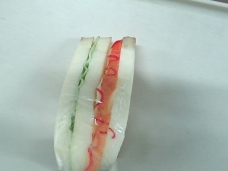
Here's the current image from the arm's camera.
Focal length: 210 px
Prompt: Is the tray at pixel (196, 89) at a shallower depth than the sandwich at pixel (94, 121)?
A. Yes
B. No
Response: B. No

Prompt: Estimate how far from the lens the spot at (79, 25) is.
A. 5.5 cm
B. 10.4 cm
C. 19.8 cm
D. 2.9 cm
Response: C. 19.8 cm

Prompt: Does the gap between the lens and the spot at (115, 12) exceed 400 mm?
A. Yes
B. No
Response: B. No

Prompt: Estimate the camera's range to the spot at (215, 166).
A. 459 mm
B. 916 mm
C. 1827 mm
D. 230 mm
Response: D. 230 mm

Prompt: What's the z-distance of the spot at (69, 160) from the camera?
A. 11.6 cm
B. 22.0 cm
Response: A. 11.6 cm

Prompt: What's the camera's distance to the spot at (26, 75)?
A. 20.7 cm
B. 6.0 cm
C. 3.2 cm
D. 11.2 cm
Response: A. 20.7 cm

